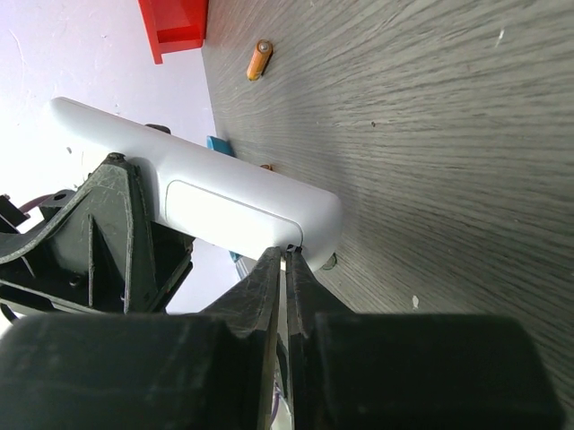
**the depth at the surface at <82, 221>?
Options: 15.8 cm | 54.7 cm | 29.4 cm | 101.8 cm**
15.8 cm

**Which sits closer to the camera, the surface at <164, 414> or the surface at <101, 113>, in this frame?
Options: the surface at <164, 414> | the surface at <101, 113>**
the surface at <164, 414>

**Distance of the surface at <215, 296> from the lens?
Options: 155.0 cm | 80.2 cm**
80.2 cm

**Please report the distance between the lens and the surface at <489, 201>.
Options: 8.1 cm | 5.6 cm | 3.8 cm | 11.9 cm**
8.1 cm

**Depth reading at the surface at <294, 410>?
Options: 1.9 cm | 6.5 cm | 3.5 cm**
6.5 cm

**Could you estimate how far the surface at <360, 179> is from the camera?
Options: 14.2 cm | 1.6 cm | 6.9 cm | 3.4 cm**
14.2 cm

